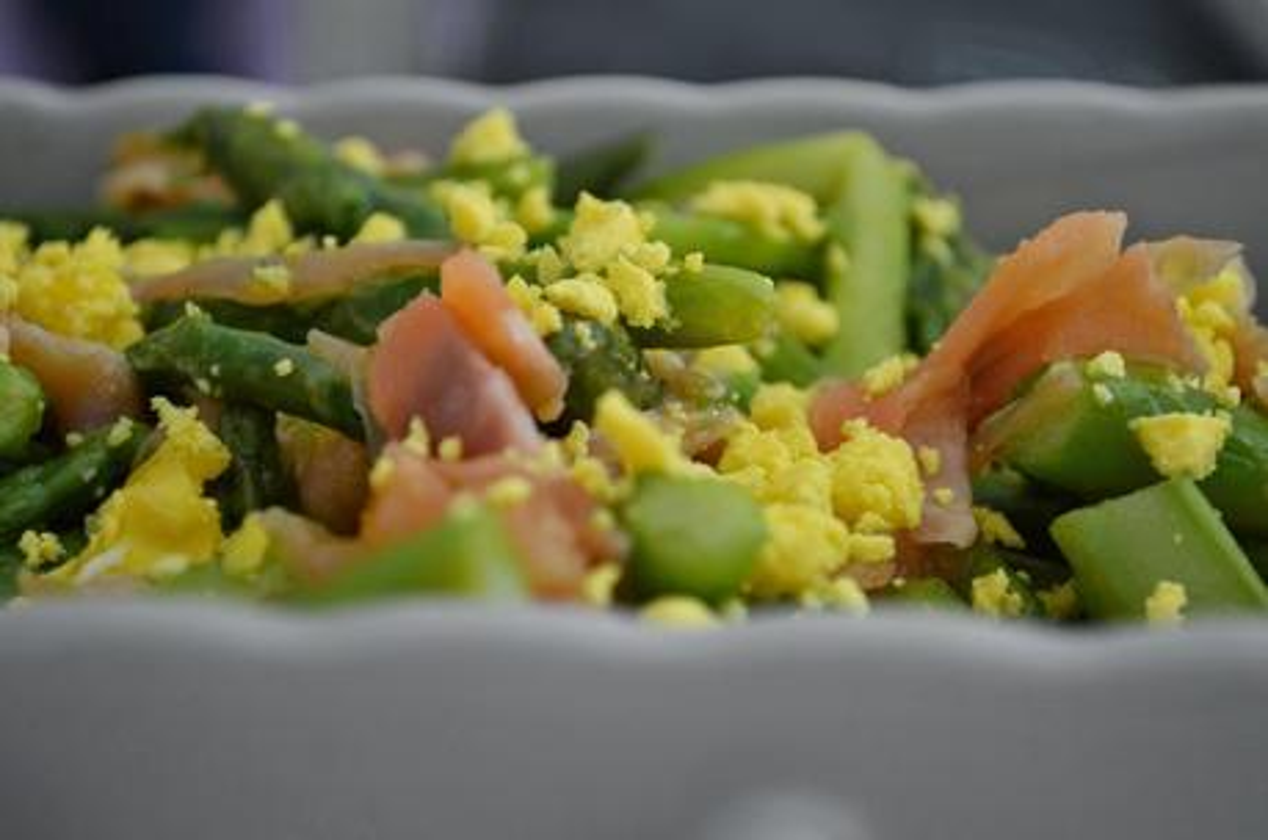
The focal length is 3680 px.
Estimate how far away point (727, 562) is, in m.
0.36
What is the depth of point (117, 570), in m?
0.38
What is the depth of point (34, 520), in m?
0.41
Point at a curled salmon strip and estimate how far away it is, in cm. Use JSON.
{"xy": [1015, 346], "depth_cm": 42.1}
